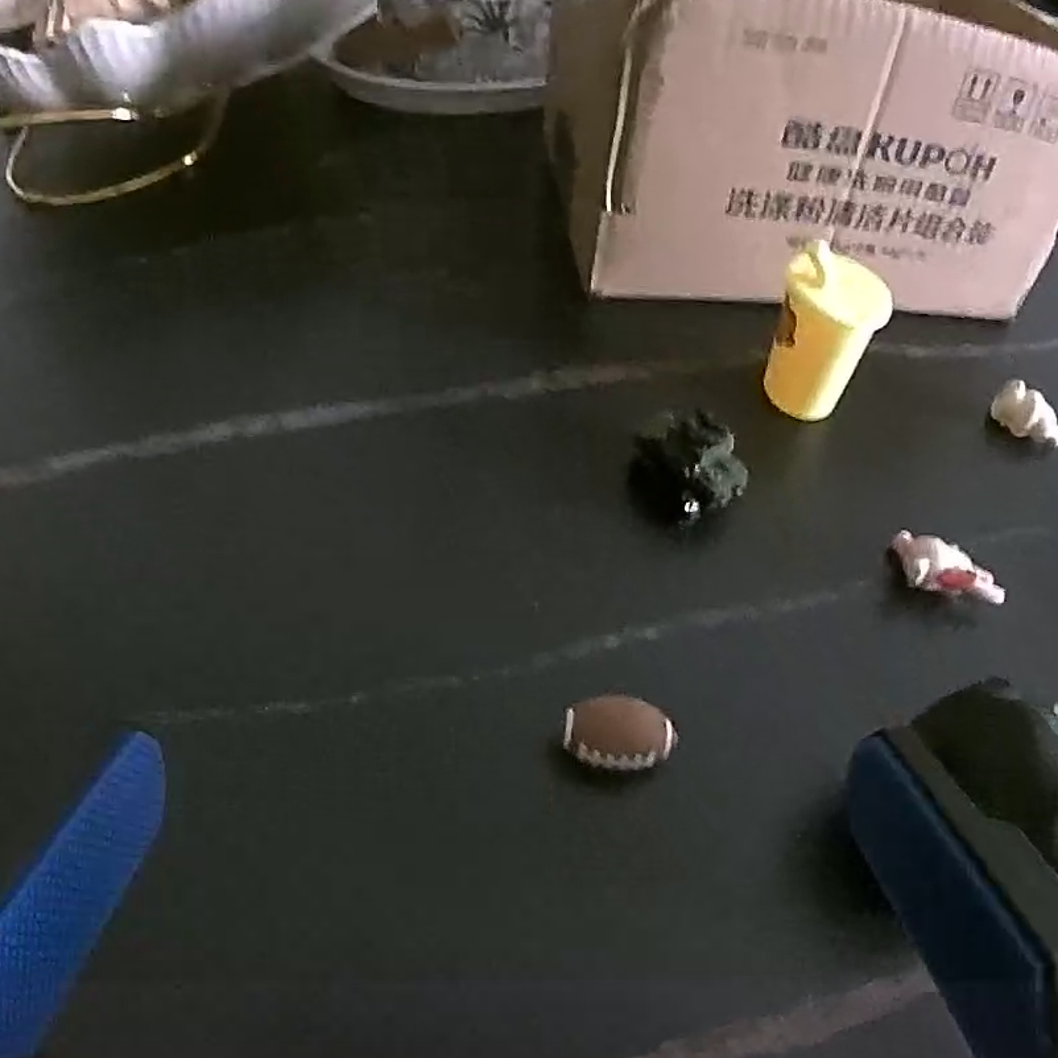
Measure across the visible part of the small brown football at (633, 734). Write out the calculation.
Physical span ≈ 3.0 cm
Opposite edges: (562, 734), (677, 734)
Span in the image = 677 − 562 = 115 px
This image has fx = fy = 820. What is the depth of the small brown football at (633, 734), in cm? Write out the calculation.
Depth = focal length × physical span / span in the image = 820 × 3.0 / 115 = 21.4 cm
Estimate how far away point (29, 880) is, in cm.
7.1
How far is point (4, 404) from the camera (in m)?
0.290
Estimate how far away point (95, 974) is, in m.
0.165
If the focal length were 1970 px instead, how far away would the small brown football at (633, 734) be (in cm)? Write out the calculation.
Depth = focal length × physical span / span in the image = 1970 × 3.0 / 115 = 51.4 cm
